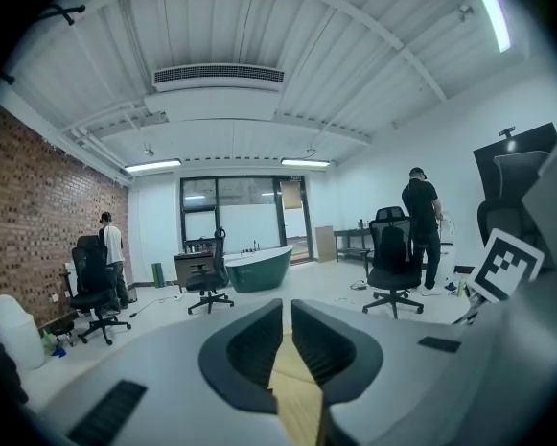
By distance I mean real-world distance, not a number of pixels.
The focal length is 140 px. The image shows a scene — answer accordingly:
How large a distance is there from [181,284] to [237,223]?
160.85 inches

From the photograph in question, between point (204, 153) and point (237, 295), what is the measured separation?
629.2 centimetres

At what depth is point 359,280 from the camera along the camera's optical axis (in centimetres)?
446.6

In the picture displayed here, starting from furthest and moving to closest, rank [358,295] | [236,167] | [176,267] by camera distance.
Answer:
[236,167] > [176,267] > [358,295]

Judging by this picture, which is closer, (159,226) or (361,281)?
(361,281)

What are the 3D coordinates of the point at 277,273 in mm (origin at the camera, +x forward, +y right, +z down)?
(4855, -39, 1748)

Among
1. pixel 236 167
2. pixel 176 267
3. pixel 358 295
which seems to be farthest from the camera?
pixel 236 167

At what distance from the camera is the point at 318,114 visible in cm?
444.5

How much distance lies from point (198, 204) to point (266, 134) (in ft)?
16.39

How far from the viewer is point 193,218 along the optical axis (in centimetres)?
713.4

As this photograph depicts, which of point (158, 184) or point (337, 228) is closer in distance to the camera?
point (158, 184)

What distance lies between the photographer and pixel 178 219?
6.68 m

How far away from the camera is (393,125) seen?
4542 mm

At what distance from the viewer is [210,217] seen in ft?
24.32

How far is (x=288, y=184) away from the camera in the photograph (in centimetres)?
902.5

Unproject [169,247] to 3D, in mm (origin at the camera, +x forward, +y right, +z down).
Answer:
(6250, -5413, 1253)

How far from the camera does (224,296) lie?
13.613ft

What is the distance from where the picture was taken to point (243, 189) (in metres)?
8.15

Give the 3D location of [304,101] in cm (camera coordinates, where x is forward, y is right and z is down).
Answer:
(376.8, 80.1, -387.5)

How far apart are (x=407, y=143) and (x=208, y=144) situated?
827.7 cm

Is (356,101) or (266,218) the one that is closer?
(356,101)

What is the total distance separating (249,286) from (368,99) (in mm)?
7500

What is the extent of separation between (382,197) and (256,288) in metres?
6.64
